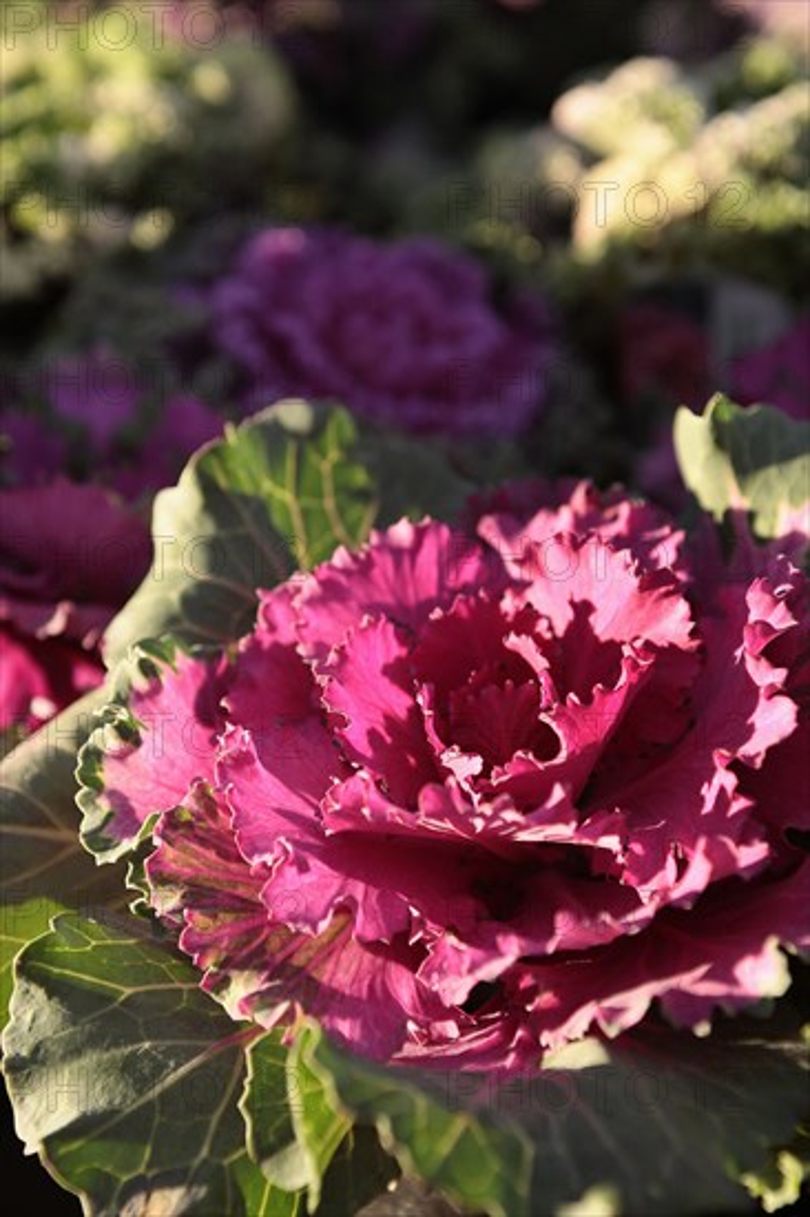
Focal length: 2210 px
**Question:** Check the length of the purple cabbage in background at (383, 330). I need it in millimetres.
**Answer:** 157 millimetres end to end.

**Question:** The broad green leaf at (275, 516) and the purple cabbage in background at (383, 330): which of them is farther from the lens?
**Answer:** The more distant is the purple cabbage in background.

